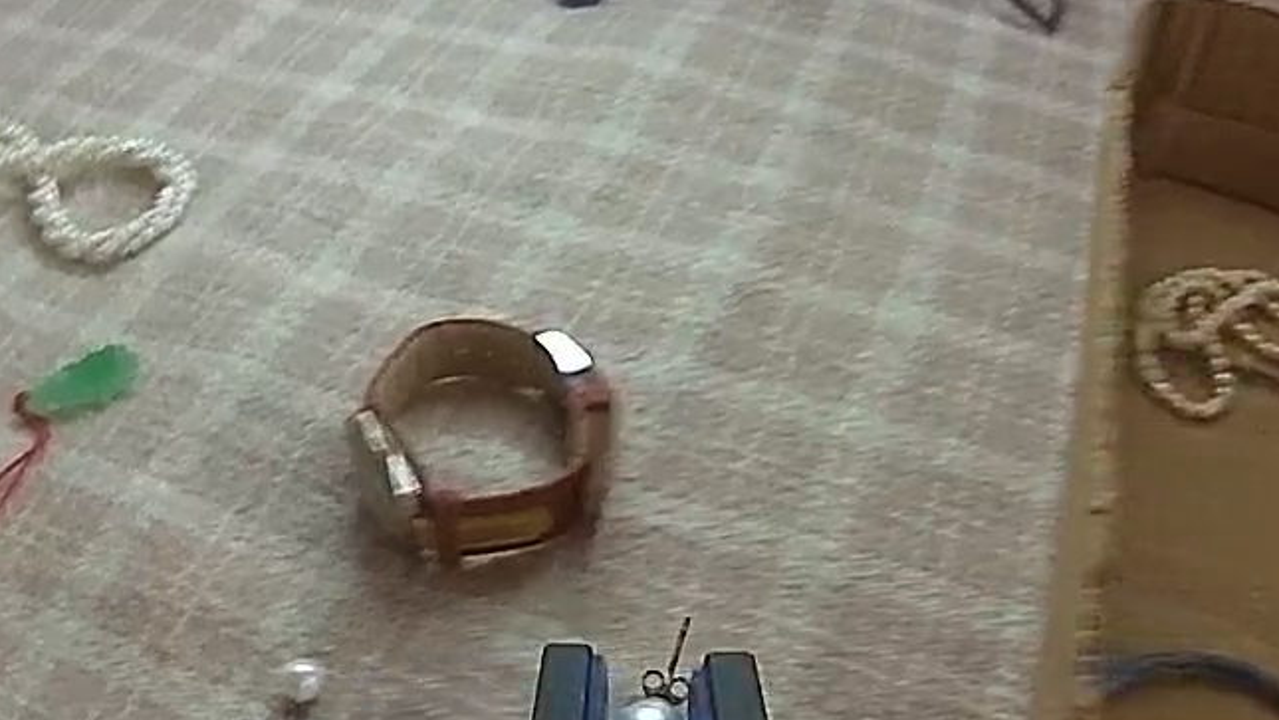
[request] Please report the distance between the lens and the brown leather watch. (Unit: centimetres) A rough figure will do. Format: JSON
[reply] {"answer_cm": 25}
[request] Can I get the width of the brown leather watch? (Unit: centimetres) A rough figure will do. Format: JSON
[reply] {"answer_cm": 6}
